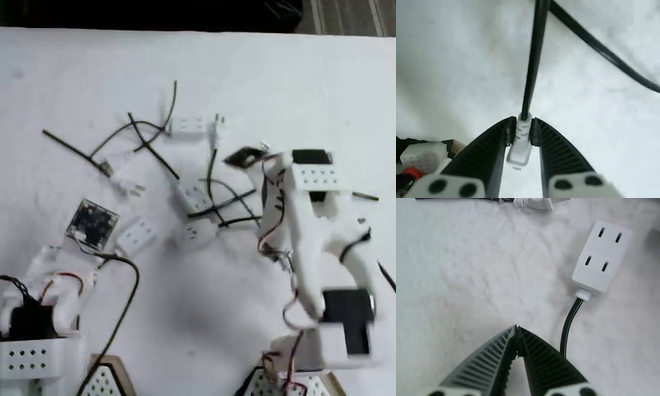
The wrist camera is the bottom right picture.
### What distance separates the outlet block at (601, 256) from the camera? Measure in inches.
4.7

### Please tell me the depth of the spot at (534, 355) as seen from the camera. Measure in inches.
3.9

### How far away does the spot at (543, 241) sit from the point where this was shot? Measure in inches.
5.9

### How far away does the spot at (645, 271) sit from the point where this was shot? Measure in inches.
5.0

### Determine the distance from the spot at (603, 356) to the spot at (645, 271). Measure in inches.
2.6

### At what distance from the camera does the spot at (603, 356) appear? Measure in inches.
5.1

